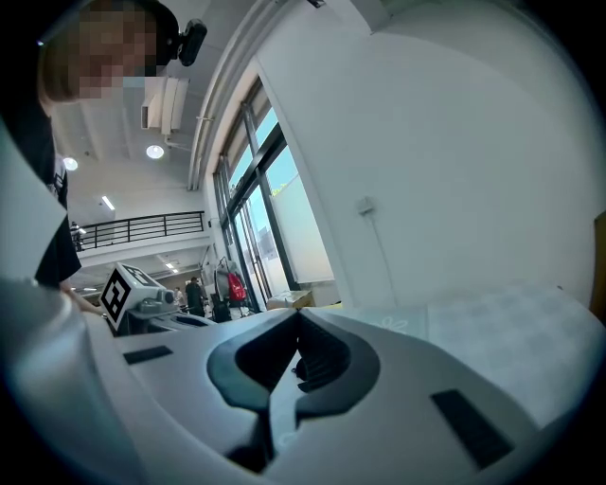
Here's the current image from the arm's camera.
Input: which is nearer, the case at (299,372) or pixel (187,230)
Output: case at (299,372)
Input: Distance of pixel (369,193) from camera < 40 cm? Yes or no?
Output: no
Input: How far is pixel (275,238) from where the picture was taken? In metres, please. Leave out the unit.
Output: 1.906
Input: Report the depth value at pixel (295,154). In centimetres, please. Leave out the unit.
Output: 105.3
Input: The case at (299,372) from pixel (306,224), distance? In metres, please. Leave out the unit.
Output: 1.344
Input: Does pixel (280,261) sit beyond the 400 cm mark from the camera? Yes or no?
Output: no
